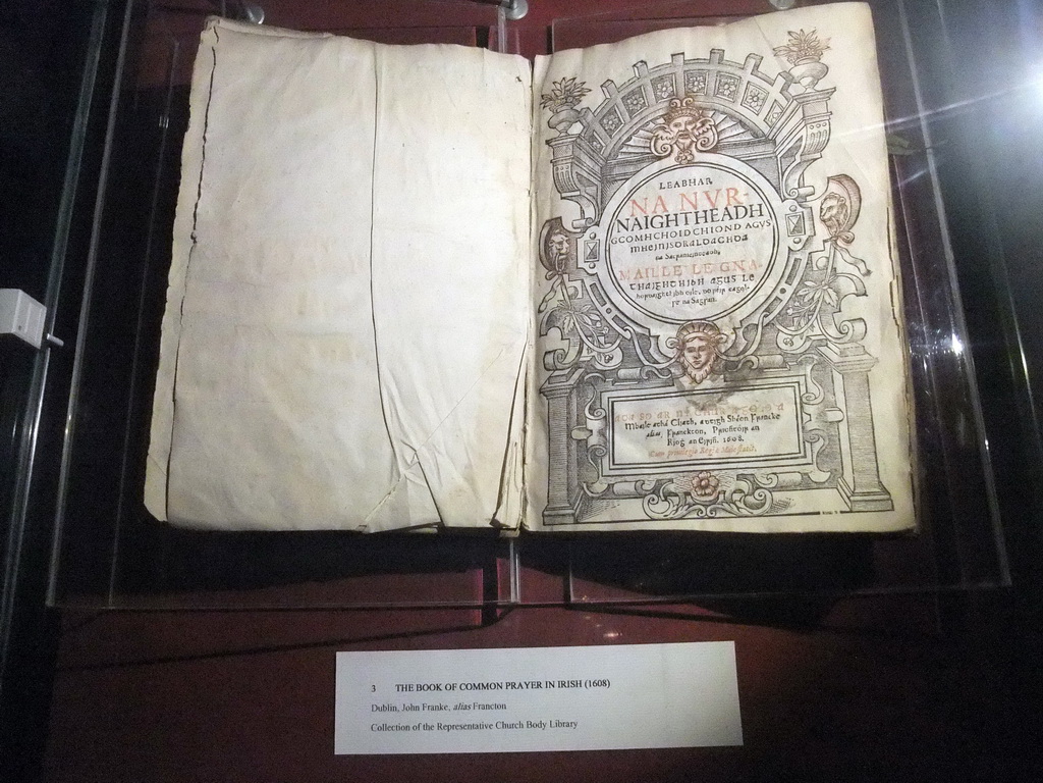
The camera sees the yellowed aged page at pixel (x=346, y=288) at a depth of 596 mm.
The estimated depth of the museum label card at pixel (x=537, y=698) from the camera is 578 mm.
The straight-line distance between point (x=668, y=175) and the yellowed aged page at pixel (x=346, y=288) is 184 mm.
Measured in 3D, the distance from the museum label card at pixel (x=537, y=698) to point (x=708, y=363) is 195 mm.
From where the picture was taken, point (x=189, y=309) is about 599 mm away.
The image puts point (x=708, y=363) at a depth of 578 mm.
